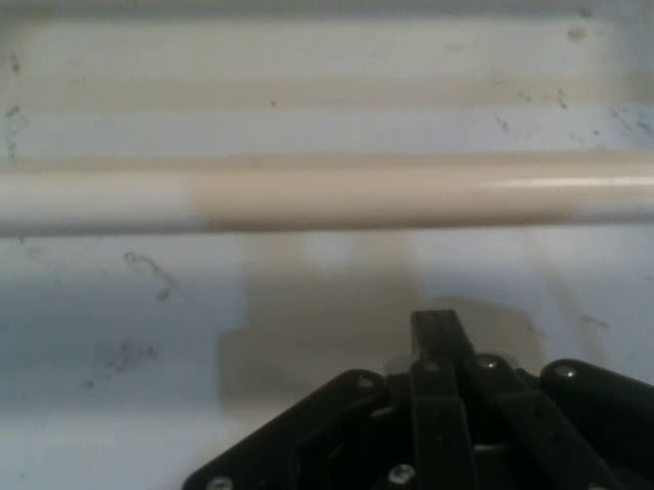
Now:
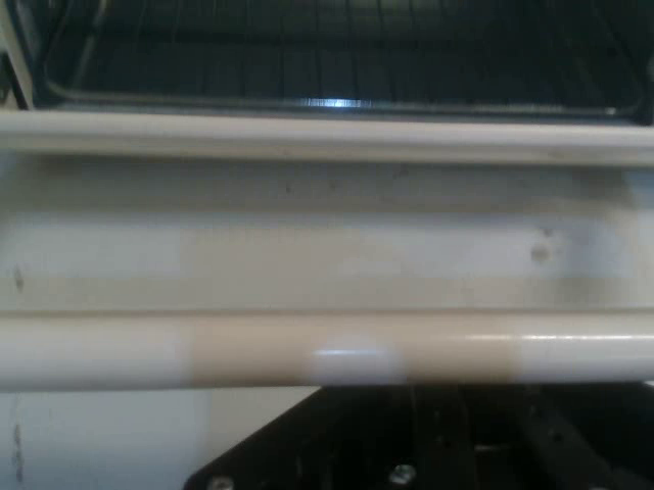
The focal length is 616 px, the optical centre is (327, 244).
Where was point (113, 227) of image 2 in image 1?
[111, 15]
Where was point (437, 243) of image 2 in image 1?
[463, 26]
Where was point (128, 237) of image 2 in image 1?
[126, 25]
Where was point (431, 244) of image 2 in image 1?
[456, 27]
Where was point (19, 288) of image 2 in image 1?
[16, 71]
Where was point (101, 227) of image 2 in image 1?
[99, 15]
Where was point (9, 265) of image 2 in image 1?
[6, 53]
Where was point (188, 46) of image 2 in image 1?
out of view
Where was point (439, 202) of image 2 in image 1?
out of view
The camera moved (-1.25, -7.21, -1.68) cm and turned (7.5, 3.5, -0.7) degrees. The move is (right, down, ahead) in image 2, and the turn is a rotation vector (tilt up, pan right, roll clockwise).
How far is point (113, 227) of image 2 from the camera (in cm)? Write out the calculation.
Match in image 1: (111, 15)
Lens distortion: small
Without the rotation = (111, 15) rotated by (-7.5, -3.5, 0.7) degrees = (80, 96)
Parallax in y = 96 - 227 = -131 px
Pixels from centre = 96 - 244 = -148 px
Depth = (focal length * move down - pixels from centre * move ahead) / parallax = (616 * (-7.21) - (-148) * (-1.68)) / (-131) = (-4441.36 - 248.64) / (-131) = -4690 / (-131) = 35.8 cm
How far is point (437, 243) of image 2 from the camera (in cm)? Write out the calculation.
Match in image 1: (463, 26)
Lens distortion: small
Without the rotation = (463, 26) rotated by (-7.5, -3.5, 0.7) degrees = (422, 116)
Parallax in y = 116 - 243 = -127 px
Pixels from centre = 116 - 244 = -128 px
Depth = (focal length * move down - pixels from centre * move ahead) / parallax = (616 * (-7.21) - (-128) * (-1.68)) / (-127) = (-4441.36 - 215.04) / (-127) = -4656.4 / (-127) = 36.7 cm
